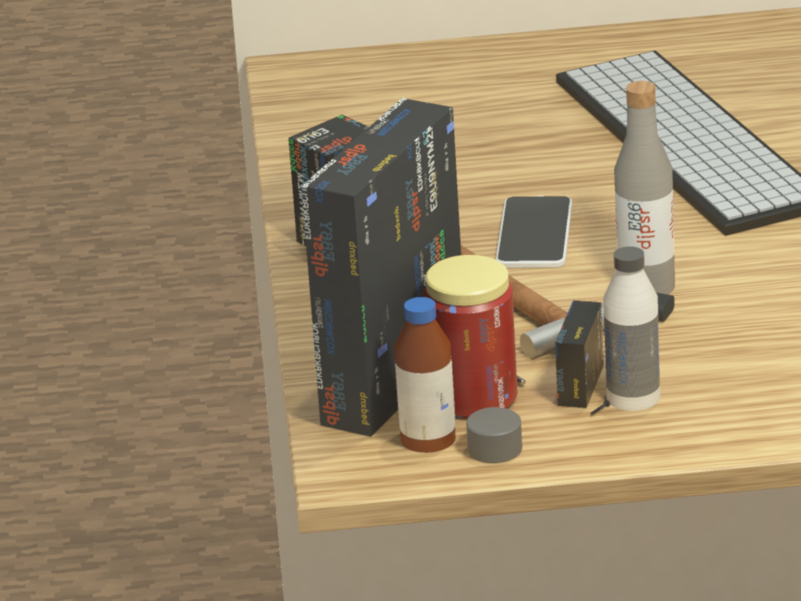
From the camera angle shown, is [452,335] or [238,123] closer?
[452,335]

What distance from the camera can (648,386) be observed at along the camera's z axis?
3.688 metres

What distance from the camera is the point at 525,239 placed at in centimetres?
400.8

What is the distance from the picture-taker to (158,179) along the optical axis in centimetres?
615.8

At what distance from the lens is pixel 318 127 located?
13.138ft

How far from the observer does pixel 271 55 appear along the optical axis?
4471mm

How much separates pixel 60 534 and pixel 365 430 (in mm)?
1607

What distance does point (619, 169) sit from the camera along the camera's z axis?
383.9 centimetres

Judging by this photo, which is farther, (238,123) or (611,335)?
(238,123)

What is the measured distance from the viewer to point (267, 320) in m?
4.648

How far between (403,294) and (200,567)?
4.940 ft

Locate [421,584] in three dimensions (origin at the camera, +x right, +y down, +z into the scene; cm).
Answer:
(2.7, 37.0, 485.4)

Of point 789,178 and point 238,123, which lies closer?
point 789,178

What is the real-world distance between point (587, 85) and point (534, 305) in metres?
0.530

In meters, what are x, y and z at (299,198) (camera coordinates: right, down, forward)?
(-0.108, -0.110, 4.013)

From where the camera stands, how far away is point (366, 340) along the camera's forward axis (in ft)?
11.914

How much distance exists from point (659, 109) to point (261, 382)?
144.1 centimetres
